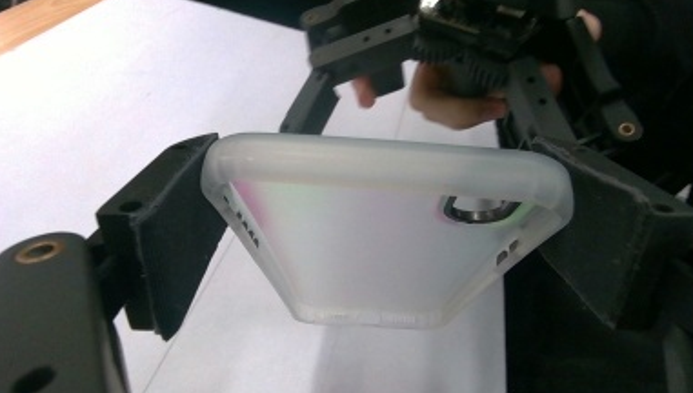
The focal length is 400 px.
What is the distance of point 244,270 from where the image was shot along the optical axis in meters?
0.273

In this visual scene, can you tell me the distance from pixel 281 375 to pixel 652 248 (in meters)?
0.209

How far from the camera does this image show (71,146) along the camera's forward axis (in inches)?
12.69

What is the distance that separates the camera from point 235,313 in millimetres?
251

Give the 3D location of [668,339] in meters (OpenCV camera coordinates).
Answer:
(0.058, 0.026, 0.070)

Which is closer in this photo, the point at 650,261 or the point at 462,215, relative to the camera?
the point at 650,261

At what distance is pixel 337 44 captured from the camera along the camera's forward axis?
18.0 centimetres

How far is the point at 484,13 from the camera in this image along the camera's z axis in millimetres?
163

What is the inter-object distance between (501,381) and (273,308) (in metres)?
0.152

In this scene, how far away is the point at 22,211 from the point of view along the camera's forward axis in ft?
0.905

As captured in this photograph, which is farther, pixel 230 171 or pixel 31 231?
pixel 31 231

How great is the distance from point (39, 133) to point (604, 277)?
40.0 centimetres

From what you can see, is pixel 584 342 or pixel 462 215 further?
pixel 584 342

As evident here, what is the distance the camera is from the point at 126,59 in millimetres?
411

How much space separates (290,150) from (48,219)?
280mm

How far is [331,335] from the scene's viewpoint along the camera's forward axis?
25.2 centimetres

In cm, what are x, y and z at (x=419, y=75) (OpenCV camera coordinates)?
(4.1, -6.9, 22.3)

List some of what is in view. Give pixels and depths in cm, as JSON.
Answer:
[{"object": "frosted phone case", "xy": [377, 239], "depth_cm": 10.1}]
